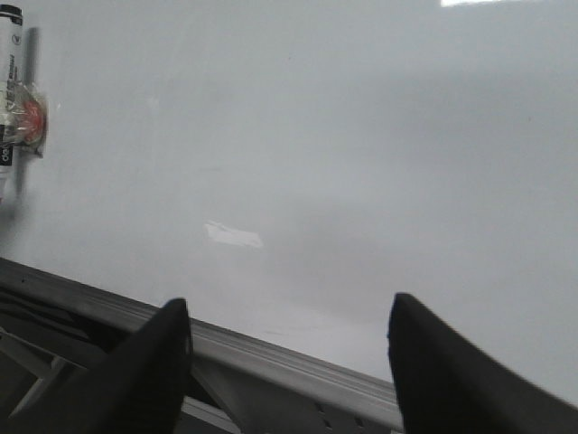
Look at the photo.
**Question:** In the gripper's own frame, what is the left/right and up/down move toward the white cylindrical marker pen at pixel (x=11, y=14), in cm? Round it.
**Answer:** Left: 20 cm, up: 9 cm.

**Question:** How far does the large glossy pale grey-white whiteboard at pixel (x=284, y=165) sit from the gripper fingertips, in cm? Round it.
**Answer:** Around 14 cm.

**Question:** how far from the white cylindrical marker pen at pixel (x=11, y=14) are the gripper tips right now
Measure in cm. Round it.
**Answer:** Around 33 cm.

